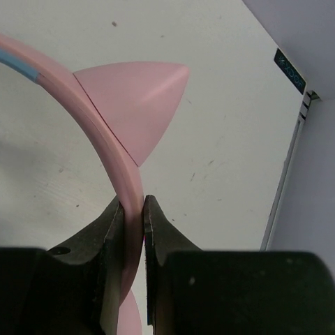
Figure out whether the pink headband at (107, 150) or pixel (266, 89) is nearer the camera.
Options: the pink headband at (107, 150) | pixel (266, 89)
Answer: the pink headband at (107, 150)
How much farther into the scene does pixel (192, 129) lie than pixel (84, 187)?
Options: 0.17m | 0.10m | 0.06m | 0.03m
Answer: 0.10m
Estimate how far from the lens pixel (315, 205) is.
Options: 1.59m | 0.52m | 0.91m | 0.30m
Answer: 0.52m
the depth at pixel (137, 25)?
Options: 0.36m | 0.23m
Answer: 0.36m
Which is the more faraway one, pixel (186, 190) or pixel (92, 21)?
Options: pixel (186, 190) | pixel (92, 21)
Answer: pixel (186, 190)
Please determine how far apart the pink headband at (107, 150) and pixel (192, 129) are.
Options: 0.20m | 0.72m | 0.47m | 0.31m
Answer: 0.31m
